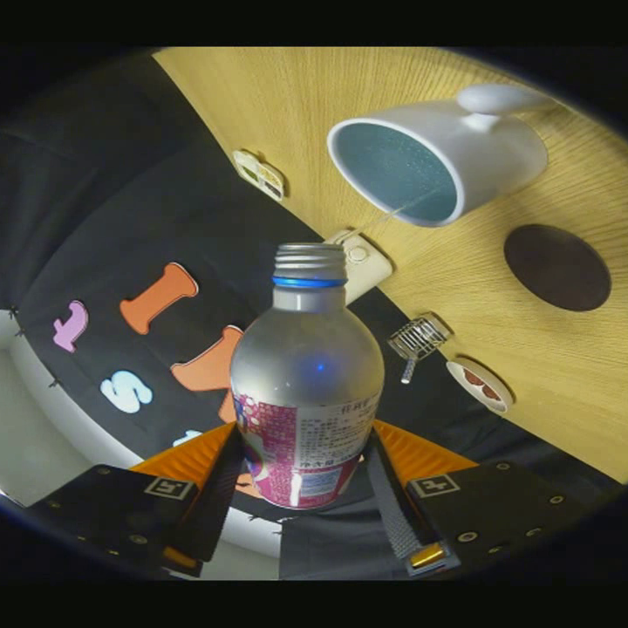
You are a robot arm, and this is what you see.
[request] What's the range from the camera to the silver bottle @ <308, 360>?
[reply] 9.5 centimeters
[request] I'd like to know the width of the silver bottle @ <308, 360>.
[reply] 5.9 centimeters
